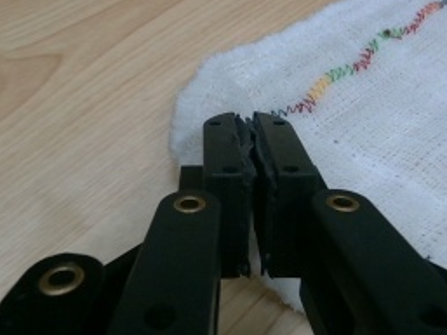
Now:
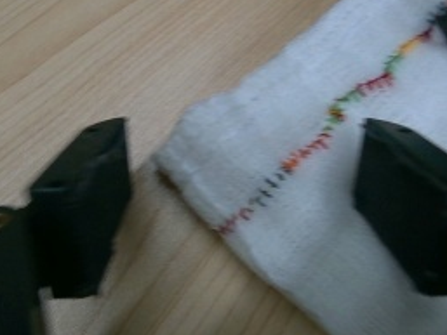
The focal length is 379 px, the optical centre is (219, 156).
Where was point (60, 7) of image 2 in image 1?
out of view
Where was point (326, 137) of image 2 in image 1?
moved
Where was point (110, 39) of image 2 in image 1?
out of view
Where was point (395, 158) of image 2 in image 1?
on the gripper
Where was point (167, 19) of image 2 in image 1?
out of view
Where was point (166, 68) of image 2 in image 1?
out of view
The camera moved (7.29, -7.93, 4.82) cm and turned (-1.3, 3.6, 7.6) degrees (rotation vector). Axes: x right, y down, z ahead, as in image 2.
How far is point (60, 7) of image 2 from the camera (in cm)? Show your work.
Same point in image 1: out of view, so can't triangulate
Estimated depth ~ 13.1 cm
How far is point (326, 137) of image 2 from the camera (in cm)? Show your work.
Same point in image 1: it moved, so can't triangulate
Estimated depth ~ 9.3 cm
